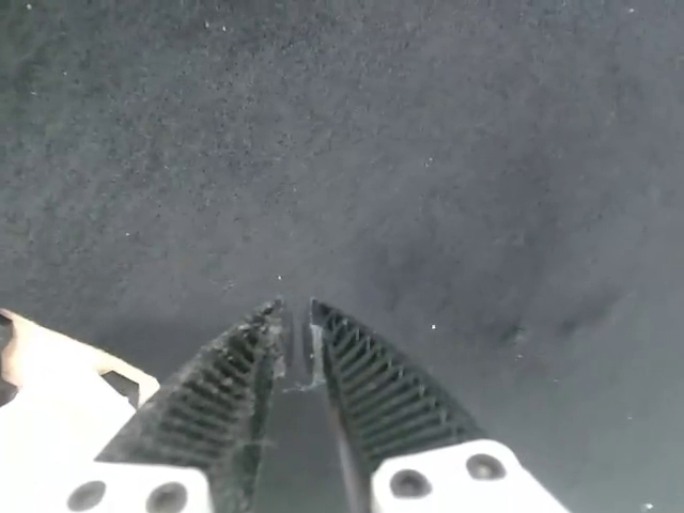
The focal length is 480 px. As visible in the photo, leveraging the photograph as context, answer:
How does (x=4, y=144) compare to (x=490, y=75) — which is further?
(x=490, y=75)

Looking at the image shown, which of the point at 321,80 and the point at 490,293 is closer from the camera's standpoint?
the point at 321,80

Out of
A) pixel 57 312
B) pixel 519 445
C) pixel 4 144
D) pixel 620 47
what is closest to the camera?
pixel 4 144

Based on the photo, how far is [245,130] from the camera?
180 millimetres

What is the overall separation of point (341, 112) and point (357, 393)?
0.123 meters

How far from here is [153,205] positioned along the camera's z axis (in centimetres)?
18.0

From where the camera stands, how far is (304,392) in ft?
0.730

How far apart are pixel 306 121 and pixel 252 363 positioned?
0.363 ft

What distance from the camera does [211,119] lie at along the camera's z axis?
176 mm

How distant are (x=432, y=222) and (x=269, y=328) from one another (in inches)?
4.56

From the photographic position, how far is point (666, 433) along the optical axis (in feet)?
0.999

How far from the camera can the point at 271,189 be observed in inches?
7.47

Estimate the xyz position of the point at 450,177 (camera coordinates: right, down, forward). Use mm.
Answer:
(42, -34, 209)

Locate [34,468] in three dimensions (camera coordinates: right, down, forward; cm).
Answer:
(-13.0, 8.7, 19.6)

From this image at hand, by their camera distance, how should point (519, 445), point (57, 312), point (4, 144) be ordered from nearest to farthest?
point (4, 144) → point (57, 312) → point (519, 445)

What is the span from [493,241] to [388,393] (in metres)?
0.145

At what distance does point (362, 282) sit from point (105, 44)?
130mm

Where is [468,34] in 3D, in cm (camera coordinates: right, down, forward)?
(4.6, -8.8, 19.2)

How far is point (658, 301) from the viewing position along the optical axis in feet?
0.866

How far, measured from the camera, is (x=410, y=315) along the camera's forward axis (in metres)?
0.225

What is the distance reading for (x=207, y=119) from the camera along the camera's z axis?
0.576ft

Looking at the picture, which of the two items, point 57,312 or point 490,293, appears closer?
point 57,312

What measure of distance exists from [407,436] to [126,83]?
149 millimetres
